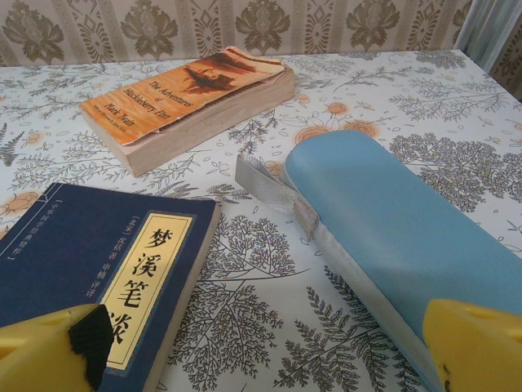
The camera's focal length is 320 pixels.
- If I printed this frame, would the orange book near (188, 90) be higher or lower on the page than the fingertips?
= higher
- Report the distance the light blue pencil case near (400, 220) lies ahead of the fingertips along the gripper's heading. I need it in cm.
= 7
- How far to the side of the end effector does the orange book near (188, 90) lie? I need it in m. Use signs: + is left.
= +0.07
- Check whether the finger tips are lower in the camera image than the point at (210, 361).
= no
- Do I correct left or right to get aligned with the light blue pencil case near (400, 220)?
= right
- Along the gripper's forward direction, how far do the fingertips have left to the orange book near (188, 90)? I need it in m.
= 0.24
